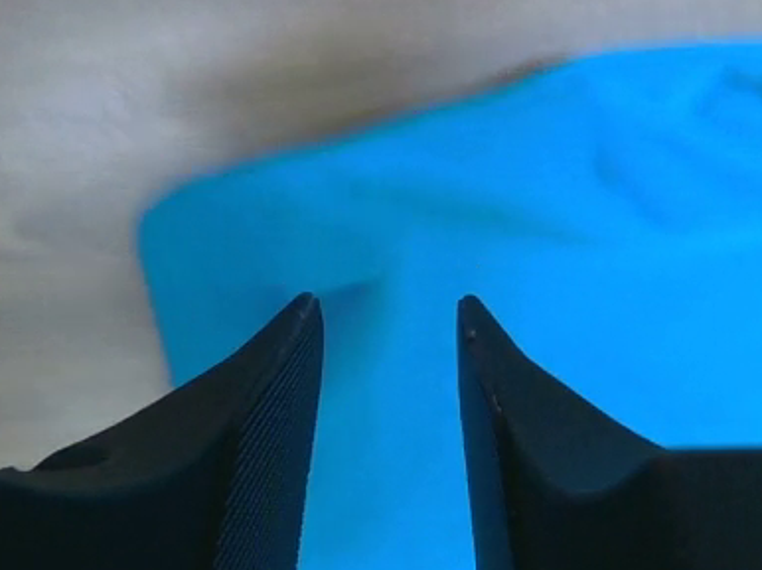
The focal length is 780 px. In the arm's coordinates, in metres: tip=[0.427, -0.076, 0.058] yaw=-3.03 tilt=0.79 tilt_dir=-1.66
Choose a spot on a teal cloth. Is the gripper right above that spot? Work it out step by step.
Teal cloth: pixel (761, 243)
Spot straight below the gripper: (360, 276)
Error right in the image ≈ 0.109 m
Error up in the image ≈ 0.005 m
Image right, in the arm's axes = (cos(yaw), sin(yaw)) = (cos(-3.03), sin(-3.03)) = (-0.994, -0.111)
Image up, in the arm's axes = (-sin(yaw), cos(yaw)) = (0.111, -0.994)
Move = error right × image right + error up × image up = 0.109 × (-0.994, -0.111) + 0.005 × (0.111, -0.994) = (-0.108, -0.017) m
New position = tip + move = (0.427, -0.076) + (-0.108, -0.017) = (0.319, -0.093) m
Length of the move = √((-0.108)² + (-0.017)²) = 0.109 m
Lined up (within 0.02 m)? 0.109 ≥ 0.02, so no
